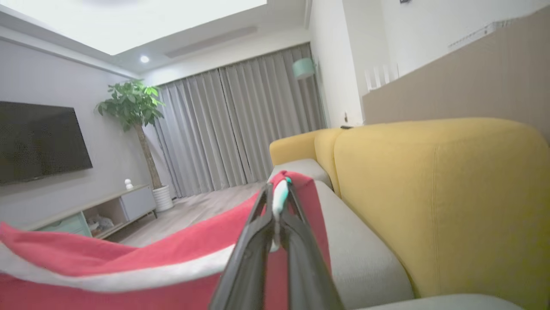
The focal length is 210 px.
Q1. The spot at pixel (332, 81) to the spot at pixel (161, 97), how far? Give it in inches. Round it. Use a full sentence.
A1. The spot at pixel (332, 81) and the spot at pixel (161, 97) are 114 inches apart.

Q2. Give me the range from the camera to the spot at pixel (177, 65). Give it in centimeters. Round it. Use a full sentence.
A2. The distance between the lens and the spot at pixel (177, 65) is 349 centimeters.

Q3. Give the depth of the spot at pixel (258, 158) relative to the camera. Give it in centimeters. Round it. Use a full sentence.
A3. Measured from the camera, the spot at pixel (258, 158) is 370 centimeters away.

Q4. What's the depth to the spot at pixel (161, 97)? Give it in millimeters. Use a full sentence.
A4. Looking through the camera, the spot at pixel (161, 97) is about 3632 millimeters away.

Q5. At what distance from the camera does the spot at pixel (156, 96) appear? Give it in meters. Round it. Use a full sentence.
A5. In this image, the depth of the spot at pixel (156, 96) is roughly 3.19 meters.

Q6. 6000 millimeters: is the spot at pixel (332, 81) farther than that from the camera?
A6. No.

